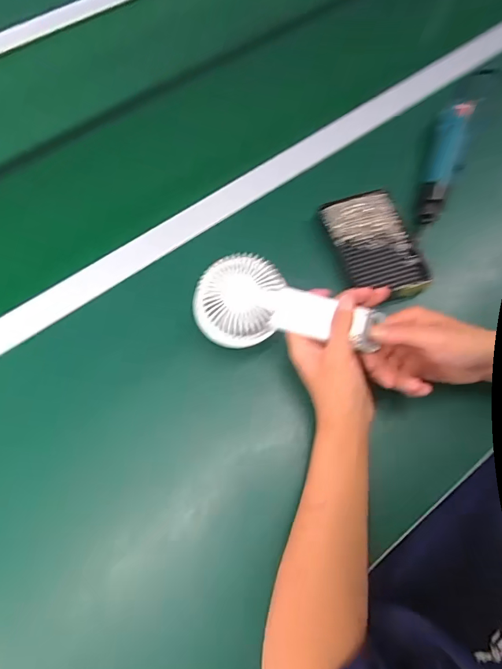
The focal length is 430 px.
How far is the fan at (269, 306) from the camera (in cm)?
42.3
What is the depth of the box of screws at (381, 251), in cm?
52.3
